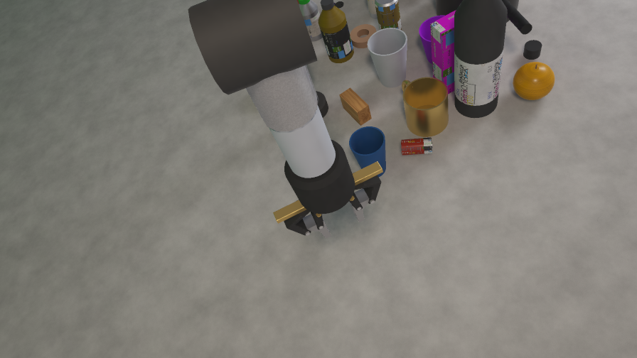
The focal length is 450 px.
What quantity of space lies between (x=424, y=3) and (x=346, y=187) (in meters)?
0.957

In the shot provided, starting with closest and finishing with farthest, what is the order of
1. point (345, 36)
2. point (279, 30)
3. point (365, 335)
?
point (279, 30)
point (365, 335)
point (345, 36)

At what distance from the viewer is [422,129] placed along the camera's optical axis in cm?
95.0

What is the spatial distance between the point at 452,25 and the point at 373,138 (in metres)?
0.261

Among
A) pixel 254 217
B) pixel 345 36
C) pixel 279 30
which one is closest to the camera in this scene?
pixel 279 30

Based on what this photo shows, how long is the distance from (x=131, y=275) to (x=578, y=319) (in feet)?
2.774

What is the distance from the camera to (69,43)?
1.530 meters

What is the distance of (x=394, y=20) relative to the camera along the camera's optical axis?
106.0cm

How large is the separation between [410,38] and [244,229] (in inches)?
24.69

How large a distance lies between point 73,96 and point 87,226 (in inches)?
19.58

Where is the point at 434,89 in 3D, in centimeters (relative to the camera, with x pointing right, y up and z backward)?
(24.4, 19.0, -95.9)

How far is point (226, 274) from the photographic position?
2.992ft

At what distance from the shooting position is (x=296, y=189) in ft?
1.285

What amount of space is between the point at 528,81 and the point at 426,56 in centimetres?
25.1

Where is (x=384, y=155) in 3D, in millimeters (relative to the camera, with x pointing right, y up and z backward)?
(129, 47, -895)

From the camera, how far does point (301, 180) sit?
38.3cm

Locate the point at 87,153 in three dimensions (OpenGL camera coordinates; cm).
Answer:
(-61.4, 6.7, -121.0)

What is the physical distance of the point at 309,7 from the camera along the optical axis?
1148 millimetres

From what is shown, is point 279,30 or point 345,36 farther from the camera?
point 345,36

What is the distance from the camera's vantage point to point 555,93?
37.24 inches

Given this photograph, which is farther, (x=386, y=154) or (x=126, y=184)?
(x=126, y=184)

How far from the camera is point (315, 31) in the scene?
1.198 metres

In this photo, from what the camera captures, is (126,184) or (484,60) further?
(126,184)
